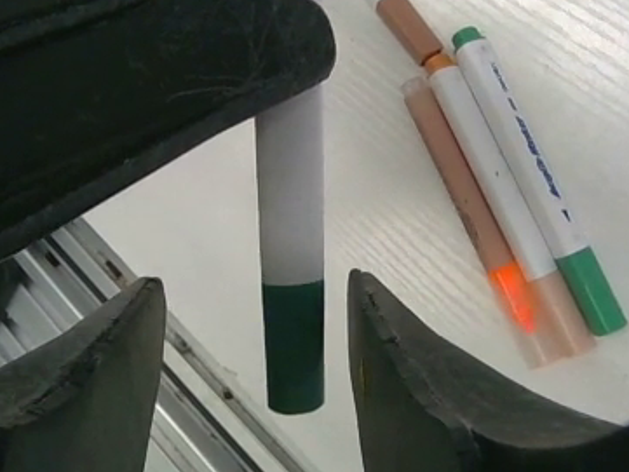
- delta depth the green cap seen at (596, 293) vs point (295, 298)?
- 0.105 metres.
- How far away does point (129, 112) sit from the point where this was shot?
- 0.099 metres.
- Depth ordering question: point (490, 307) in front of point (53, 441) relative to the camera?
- No.
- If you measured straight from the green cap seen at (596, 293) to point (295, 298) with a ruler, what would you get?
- 0.147 metres.
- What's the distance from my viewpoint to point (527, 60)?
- 0.256 metres.
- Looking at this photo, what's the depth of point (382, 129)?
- 0.284 metres.
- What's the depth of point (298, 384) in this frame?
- 0.145 metres.
